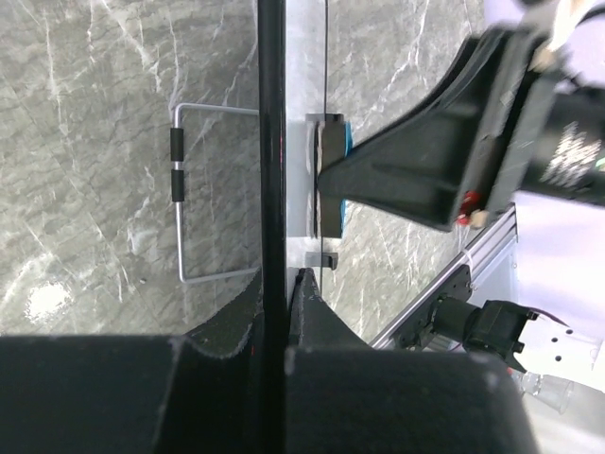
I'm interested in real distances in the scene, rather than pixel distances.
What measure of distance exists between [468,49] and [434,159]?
0.067m

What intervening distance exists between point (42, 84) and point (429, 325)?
0.562 meters

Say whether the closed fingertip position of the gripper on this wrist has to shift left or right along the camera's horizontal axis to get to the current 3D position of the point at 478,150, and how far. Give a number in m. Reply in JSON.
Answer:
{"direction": "right", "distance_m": 0.093}

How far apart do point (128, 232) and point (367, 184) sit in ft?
0.640

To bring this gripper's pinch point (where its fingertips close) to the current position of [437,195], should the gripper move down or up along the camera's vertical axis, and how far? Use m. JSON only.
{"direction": "up", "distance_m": 0.036}

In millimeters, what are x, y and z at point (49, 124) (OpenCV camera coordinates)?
(-170, -71, 248)

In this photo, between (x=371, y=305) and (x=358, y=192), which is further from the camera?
(x=371, y=305)

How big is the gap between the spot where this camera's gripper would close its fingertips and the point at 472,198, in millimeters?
113

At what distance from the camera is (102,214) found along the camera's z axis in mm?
278

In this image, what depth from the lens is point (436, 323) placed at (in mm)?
575

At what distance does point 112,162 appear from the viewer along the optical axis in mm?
276

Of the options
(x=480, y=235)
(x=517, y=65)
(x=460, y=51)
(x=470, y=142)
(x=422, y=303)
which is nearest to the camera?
(x=517, y=65)

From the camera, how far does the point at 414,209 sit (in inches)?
8.03

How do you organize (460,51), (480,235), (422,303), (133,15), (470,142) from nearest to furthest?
(470,142), (460,51), (133,15), (422,303), (480,235)

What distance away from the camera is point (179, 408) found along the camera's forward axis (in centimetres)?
3.7

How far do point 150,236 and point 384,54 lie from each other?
33.1 cm

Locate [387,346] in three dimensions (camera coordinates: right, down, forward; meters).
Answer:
(0.125, 0.170, 0.537)

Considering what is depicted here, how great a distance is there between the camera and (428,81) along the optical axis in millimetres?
491

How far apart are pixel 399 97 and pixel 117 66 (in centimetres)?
32.4

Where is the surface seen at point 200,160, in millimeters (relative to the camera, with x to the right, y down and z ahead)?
(-86, -59, 318)

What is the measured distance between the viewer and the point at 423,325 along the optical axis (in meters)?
0.577

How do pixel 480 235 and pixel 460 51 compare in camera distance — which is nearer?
pixel 460 51

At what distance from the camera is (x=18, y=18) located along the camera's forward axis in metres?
0.229

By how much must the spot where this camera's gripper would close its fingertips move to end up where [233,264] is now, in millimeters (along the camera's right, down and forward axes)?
(-59, 16, 207)

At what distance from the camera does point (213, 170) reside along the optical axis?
32.6 cm

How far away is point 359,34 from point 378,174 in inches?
10.61

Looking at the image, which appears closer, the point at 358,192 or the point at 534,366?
the point at 358,192
